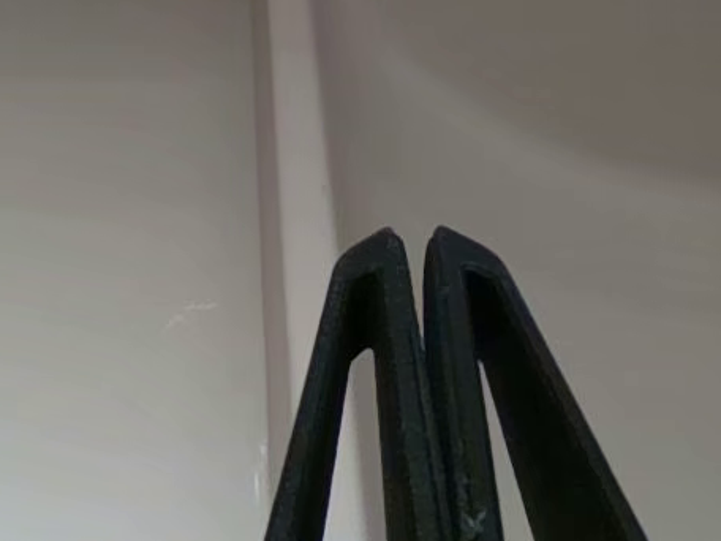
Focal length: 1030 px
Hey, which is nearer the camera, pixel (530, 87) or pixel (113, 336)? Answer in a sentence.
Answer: Pixel (113, 336) is closer to the camera.
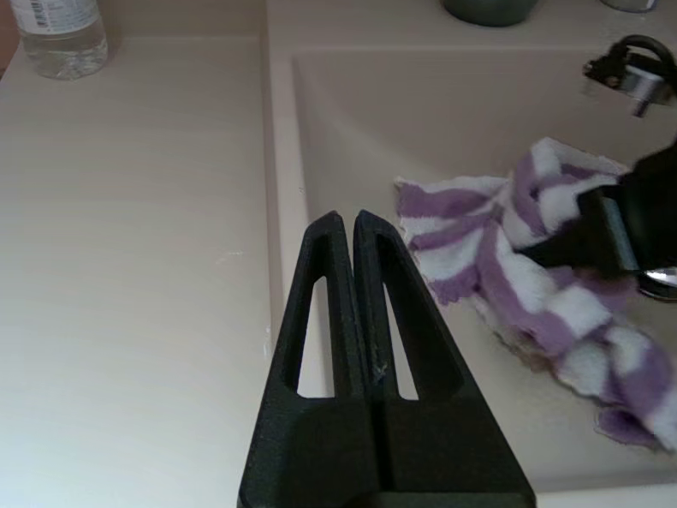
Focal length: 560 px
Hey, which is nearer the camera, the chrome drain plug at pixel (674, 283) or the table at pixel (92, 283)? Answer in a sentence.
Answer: The table is closer to the camera.
